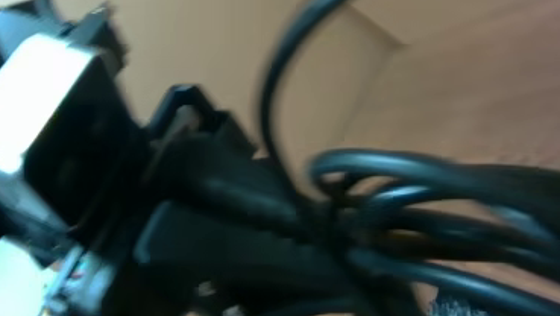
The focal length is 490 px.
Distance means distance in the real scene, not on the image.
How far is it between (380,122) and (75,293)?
811mm

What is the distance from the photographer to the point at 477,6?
799 mm

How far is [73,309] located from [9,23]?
9.2 cm

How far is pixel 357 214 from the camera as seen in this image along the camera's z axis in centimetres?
14.1

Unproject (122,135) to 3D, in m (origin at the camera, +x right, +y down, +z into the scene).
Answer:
(-0.049, -0.007, 0.147)

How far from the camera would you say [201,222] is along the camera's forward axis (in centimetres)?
15.3

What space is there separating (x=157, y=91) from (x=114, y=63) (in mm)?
846

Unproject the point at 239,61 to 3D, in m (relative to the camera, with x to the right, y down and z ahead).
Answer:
(-0.085, -0.197, 0.998)

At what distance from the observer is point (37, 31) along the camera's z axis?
0.446ft

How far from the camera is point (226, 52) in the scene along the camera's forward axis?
3.253 feet

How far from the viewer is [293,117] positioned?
40.40 inches

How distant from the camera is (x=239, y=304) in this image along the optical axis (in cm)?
17.4

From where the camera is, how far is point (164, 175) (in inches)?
6.35

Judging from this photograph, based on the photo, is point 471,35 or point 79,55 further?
point 471,35

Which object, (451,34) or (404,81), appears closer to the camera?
(451,34)

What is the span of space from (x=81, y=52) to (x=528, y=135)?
55.5 cm

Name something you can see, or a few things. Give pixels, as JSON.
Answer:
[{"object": "cables", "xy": [472, 207]}]

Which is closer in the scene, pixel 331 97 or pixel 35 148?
pixel 35 148
